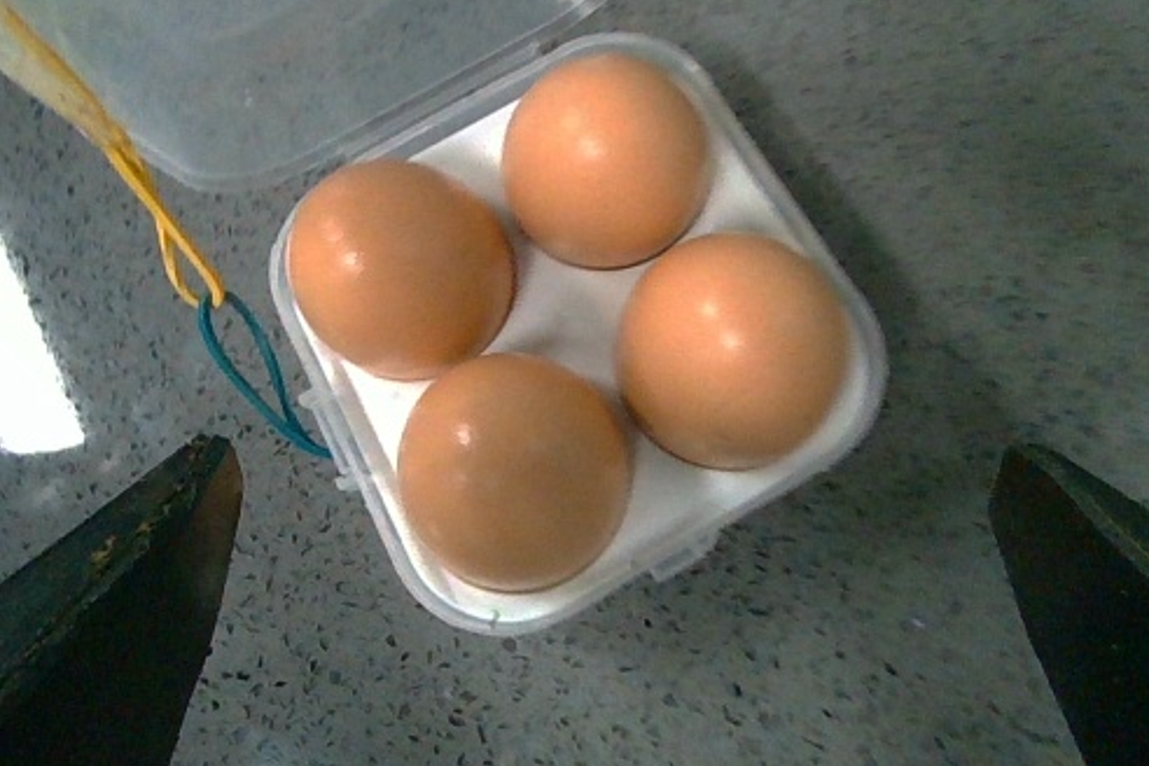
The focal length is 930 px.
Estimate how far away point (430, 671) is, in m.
0.20
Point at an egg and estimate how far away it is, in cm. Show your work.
Position in the image: (514, 456)
Edge pixels: (429, 387), (596, 554)
Size in pixels = sqrt((596 - 429)^2 + (554 - 387)^2) = 236 px
Physical size: about 4.0 cm
Depth = focal length * physical size / size in pixels = 930 * 4.0 / 236 = 15.8 cm
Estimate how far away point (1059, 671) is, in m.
0.09
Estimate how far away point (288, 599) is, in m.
0.20
